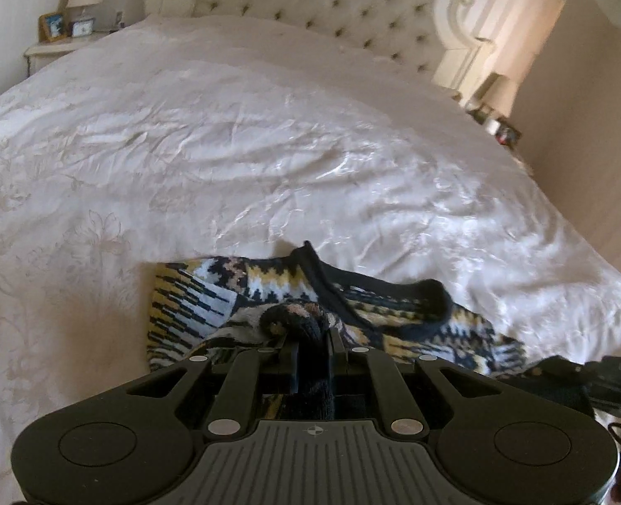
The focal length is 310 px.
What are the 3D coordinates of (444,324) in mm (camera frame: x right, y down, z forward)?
(154, 82, 324)

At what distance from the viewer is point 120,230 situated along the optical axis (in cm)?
27.2

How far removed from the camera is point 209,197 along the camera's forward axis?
1.149 ft

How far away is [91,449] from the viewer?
0.140 feet

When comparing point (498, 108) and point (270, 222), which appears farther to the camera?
point (498, 108)

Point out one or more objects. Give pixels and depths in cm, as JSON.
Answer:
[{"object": "cream tufted headboard", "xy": [359, 19], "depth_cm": 115.8}, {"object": "small knit sweater", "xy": [218, 294], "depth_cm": 25.7}, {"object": "white embroidered bedspread", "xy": [234, 152], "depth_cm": 43.3}]

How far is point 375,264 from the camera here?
0.37 meters

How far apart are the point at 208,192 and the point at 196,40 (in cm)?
85.3

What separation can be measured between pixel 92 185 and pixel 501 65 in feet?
6.58

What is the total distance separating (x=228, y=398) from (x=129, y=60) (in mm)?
878

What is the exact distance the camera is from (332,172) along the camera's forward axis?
1.568ft

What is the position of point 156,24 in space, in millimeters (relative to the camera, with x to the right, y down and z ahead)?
(-618, -924, 869)

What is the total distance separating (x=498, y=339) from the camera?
0.34 m

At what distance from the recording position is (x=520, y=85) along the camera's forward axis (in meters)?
1.39

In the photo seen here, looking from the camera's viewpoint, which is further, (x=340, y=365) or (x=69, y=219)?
(x=69, y=219)

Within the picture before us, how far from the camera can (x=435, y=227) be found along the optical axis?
46.9 centimetres

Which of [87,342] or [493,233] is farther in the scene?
[493,233]

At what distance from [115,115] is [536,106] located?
216.4 cm
